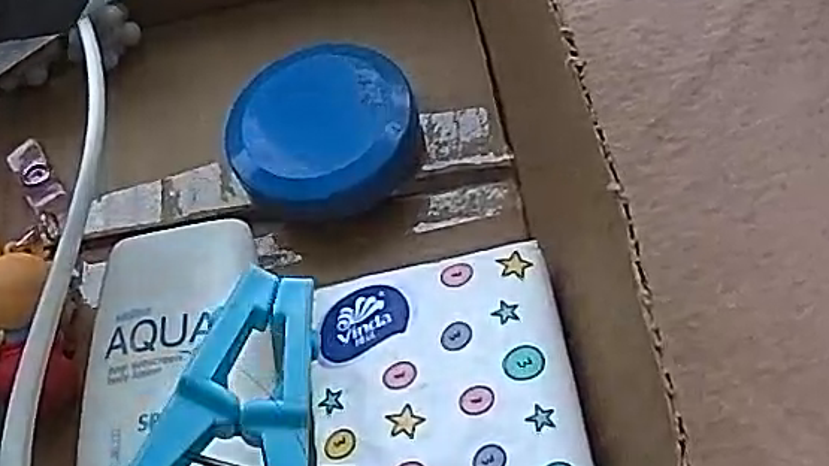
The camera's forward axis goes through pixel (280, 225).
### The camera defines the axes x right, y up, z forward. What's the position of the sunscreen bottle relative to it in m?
(-0.029, -0.021, 0.195)

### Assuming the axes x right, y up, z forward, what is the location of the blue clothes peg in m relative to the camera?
(-0.012, -0.022, 0.122)

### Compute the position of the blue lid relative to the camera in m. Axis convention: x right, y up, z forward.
(0.008, 0.031, 0.228)

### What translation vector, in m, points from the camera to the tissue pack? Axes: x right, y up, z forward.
(0.034, -0.025, 0.174)

